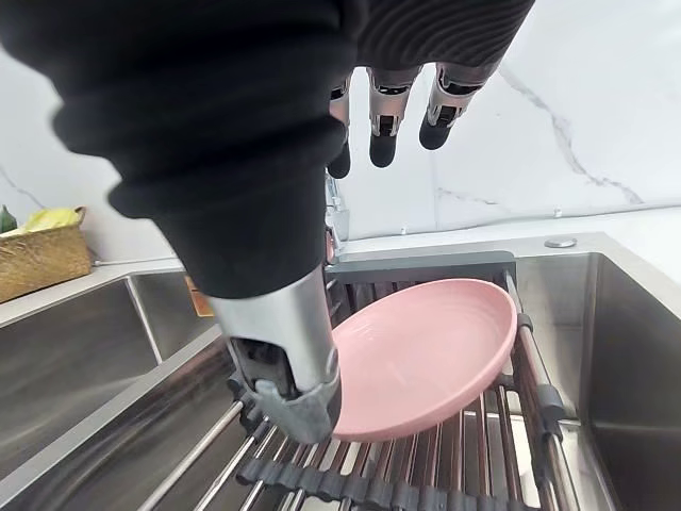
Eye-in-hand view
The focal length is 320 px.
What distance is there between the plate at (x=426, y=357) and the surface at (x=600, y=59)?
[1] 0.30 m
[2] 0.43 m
2
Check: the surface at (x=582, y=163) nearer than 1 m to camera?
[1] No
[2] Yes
2
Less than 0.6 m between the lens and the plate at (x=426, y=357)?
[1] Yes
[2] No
1
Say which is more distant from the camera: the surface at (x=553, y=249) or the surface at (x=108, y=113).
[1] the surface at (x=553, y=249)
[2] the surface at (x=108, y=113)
1
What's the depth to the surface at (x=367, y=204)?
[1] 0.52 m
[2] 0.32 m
1
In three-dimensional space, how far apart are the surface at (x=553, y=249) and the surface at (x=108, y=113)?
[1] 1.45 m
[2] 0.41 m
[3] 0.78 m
2
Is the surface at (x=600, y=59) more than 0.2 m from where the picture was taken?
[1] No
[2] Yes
2
